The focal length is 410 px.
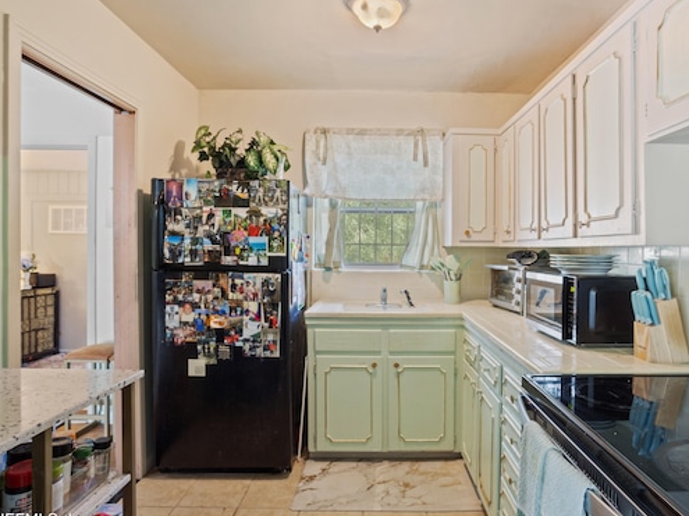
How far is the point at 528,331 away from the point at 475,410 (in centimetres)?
50

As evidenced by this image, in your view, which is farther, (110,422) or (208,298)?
(110,422)

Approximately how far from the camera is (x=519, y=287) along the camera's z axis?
225 centimetres

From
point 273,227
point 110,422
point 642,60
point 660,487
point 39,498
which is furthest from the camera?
point 110,422

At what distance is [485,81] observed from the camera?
8.92 ft

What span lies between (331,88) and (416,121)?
0.67 m

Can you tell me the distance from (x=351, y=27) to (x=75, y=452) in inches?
82.4

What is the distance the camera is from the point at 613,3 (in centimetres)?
178

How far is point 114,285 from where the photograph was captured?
241 cm

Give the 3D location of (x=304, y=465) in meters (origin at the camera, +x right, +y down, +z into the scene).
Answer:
(-0.23, 1.22, 2.48)

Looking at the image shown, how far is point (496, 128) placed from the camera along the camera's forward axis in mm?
2861

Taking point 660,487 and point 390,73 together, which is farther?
point 390,73

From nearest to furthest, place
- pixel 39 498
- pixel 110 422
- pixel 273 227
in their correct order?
pixel 39 498 → pixel 273 227 → pixel 110 422

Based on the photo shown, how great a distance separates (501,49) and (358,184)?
1278mm

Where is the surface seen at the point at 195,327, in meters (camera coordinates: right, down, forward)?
(-0.80, 0.38, 2.32)

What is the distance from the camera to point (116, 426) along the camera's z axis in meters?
2.25

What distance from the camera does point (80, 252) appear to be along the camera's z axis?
5502mm

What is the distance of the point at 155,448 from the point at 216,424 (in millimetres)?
485

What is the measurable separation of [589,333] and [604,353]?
0.10 metres

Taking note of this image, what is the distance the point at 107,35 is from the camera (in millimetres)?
2122

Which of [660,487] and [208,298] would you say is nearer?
[660,487]

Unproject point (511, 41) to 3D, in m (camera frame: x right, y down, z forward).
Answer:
(0.93, -1.20, 2.17)

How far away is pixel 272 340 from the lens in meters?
2.30
